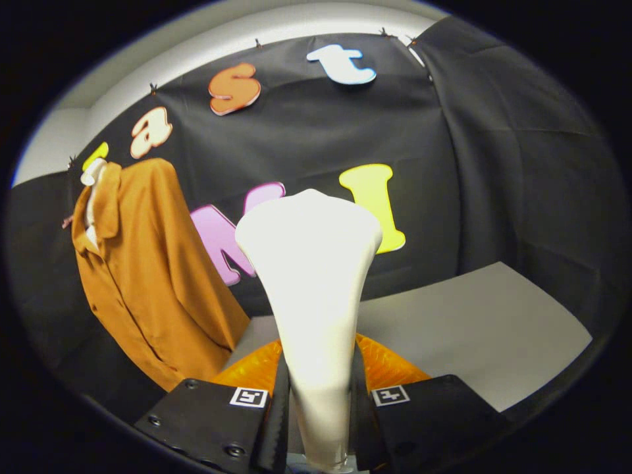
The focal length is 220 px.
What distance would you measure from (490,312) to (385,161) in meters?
0.557

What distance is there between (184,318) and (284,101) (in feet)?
2.302

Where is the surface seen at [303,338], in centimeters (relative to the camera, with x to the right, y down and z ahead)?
(-0.7, 6.2, 10.4)

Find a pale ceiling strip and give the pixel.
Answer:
(264, 26)

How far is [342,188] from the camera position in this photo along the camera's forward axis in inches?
25.02

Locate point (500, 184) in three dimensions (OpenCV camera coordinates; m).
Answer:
(0.564, -0.196, 0.465)

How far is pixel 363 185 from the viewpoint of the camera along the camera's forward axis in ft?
2.074

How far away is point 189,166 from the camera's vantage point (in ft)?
1.988

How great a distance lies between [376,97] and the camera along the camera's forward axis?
54.3cm

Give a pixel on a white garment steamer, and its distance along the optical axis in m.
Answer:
(311, 283), 0.117 m

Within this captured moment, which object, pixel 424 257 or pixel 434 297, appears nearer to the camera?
pixel 434 297

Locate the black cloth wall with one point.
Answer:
(521, 198)

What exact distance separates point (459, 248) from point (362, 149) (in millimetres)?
541

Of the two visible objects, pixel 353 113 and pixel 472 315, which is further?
pixel 353 113

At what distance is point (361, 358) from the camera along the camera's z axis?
0.100m

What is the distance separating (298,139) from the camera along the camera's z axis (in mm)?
592

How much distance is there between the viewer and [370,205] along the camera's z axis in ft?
2.127

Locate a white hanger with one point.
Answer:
(92, 172)

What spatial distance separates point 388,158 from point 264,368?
2.227 ft

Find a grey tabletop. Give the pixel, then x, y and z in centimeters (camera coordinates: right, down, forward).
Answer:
(481, 329), at (22.5, 14.2, 20.2)

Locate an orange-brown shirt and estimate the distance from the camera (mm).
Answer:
[149, 276], 241 mm

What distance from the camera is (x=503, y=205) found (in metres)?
0.475

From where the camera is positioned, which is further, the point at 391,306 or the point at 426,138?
the point at 426,138
